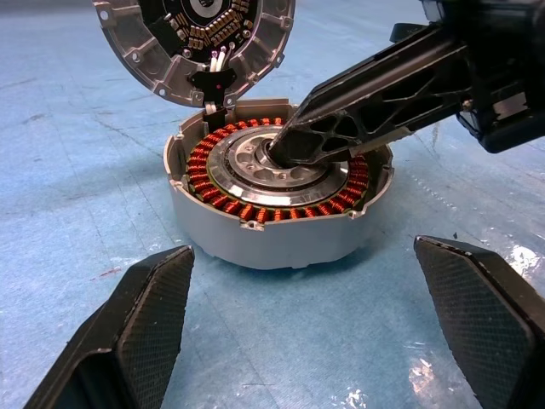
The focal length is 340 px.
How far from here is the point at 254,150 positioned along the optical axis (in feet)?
0.47

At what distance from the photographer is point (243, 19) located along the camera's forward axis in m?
0.15

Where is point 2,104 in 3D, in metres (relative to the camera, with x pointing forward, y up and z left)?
(0.217, 0.068, 0.178)

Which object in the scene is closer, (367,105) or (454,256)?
(454,256)

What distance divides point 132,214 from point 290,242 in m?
0.08

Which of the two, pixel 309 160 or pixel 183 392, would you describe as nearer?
pixel 183 392

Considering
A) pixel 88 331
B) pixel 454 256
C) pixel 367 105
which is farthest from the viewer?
pixel 367 105

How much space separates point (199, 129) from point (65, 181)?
7.3 centimetres

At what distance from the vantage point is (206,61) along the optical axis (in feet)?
0.50

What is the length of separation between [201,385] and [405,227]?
4.32 inches

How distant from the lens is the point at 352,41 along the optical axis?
357 millimetres

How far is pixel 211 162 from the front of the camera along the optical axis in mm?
140

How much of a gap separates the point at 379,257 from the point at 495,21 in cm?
9.0

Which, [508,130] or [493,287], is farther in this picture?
[508,130]

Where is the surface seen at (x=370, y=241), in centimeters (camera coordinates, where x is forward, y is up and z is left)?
(14.8, -1.5, -4.3)

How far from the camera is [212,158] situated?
14.2 cm

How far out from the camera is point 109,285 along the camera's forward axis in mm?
125

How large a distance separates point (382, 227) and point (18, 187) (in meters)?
0.17

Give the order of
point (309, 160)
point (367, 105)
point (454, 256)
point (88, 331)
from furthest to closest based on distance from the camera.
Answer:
point (309, 160) → point (367, 105) → point (454, 256) → point (88, 331)

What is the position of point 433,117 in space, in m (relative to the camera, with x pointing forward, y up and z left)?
(0.106, 0.029, -0.051)

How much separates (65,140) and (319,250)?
16.5 centimetres

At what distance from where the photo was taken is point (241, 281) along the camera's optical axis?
0.13 meters

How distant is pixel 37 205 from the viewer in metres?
0.15
